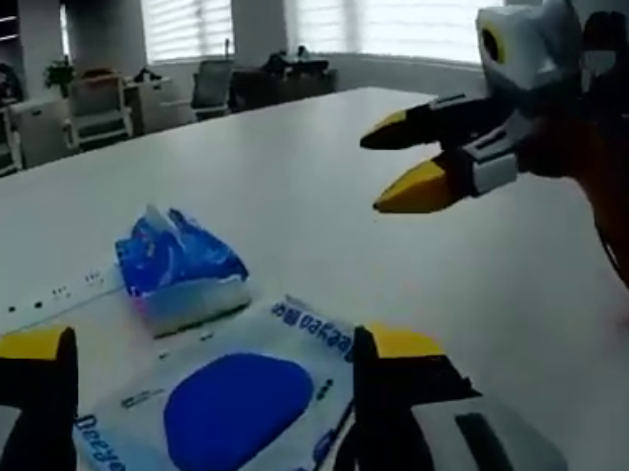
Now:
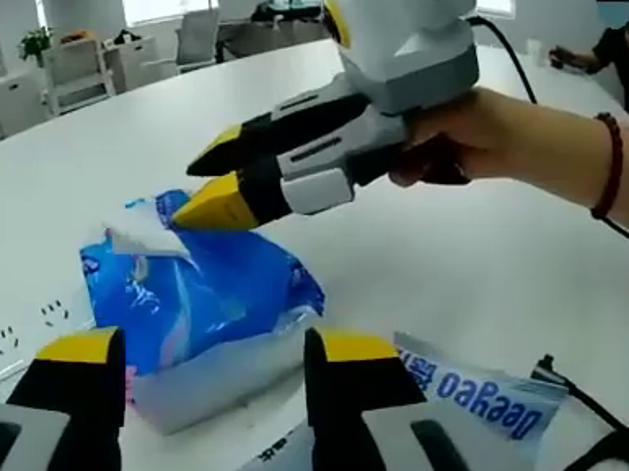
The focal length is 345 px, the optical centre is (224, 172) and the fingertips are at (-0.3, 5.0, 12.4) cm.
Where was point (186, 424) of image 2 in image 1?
[167, 333]
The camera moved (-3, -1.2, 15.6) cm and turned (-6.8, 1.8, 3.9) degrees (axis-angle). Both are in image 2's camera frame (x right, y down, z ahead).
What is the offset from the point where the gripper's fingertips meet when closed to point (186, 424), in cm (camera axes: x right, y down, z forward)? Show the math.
In image 1: (167, 333)
Lens distortion: too large to triangulate
Depth ≈ 13.4 cm
Right of the camera ≈ -1.8 cm
Down from the camera ≈ 12.2 cm
Offset = (right, down, depth) - fingertips = (-1.8, 12.2, 13.4) - (-0.3, 5.0, 12.4) = (-1.5, 7.2, 1.0) cm
Would the fingertips close on that exact spot? no
